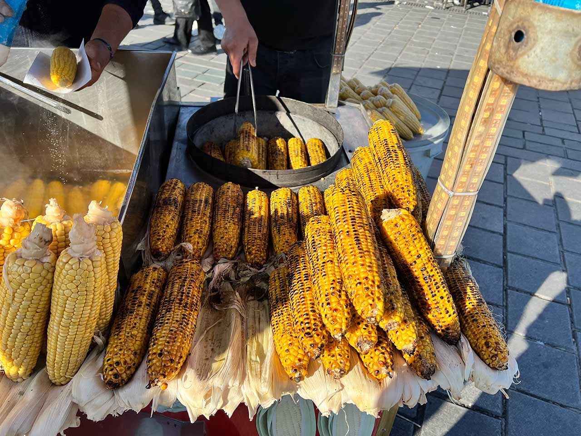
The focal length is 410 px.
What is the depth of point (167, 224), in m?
0.707
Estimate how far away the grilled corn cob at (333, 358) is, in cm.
55.1
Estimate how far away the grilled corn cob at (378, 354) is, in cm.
55.0
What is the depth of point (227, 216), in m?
0.738
